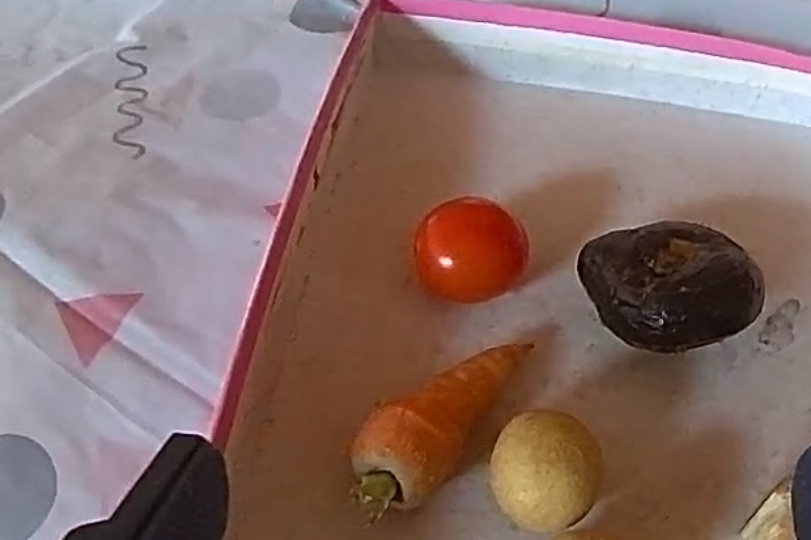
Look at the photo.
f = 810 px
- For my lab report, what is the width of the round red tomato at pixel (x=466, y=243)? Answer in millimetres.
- 30 millimetres.
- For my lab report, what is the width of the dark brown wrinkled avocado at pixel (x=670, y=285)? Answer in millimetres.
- 45 millimetres.
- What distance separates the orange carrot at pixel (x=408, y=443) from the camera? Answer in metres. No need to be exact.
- 0.17 metres.
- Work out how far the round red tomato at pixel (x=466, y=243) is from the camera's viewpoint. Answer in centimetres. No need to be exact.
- 21 centimetres.
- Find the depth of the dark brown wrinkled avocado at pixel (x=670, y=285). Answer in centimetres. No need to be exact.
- 20 centimetres.
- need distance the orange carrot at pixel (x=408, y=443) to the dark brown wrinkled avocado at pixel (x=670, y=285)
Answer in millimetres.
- 76 millimetres.
